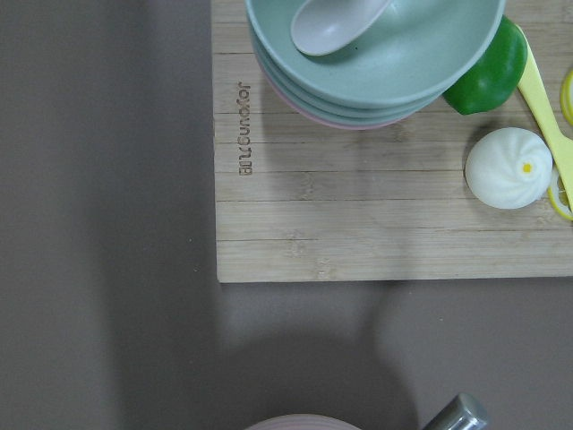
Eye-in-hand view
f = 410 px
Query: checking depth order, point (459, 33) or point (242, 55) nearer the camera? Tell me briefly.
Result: Going with point (459, 33).
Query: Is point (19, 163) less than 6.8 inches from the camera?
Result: no
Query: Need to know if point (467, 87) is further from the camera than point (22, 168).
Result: no
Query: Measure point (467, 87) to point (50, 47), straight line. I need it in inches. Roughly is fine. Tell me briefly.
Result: Around 12 inches.
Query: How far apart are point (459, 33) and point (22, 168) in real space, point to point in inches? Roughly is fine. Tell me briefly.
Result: Just about 13 inches.
